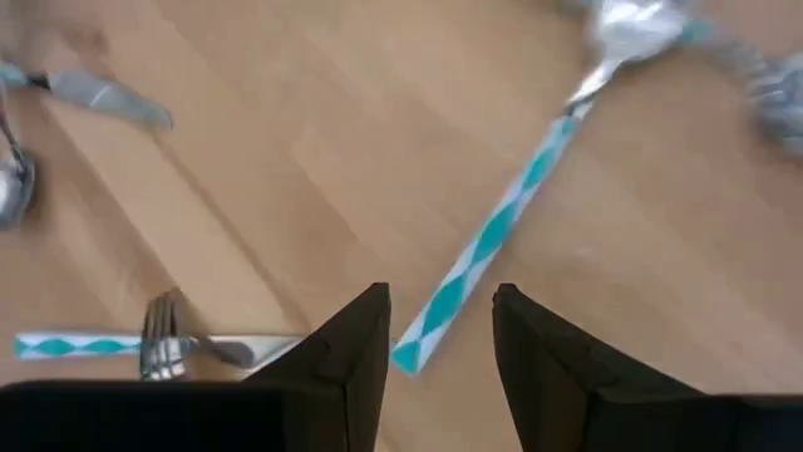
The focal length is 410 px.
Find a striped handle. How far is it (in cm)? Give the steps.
Pixel: (414, 349)
Edge pixels: (400, 368), (590, 100)
Span in pixels = √((590 − 400)² + (368 − 100)²) = 329 px
Real span ≈ 13.8 cm
Distance from the camera = focal length × real span ÷ span in pixels = 410 × 13.8 ÷ 329 = 17.2 cm
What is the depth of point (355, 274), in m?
0.19
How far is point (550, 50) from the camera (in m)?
0.17
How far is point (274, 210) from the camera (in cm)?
20.5
